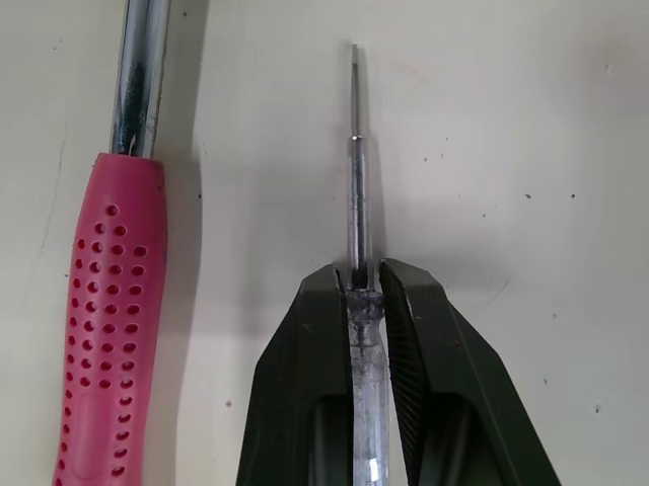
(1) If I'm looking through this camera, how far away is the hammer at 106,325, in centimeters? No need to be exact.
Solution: 9 cm
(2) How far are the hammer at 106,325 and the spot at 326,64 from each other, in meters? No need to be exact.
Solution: 0.08 m
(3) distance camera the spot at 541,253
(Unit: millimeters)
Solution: 98 mm
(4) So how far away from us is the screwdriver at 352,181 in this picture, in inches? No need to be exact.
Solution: 4 in
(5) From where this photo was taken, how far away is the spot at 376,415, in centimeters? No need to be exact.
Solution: 10 cm
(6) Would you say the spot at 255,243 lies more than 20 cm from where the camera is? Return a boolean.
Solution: false
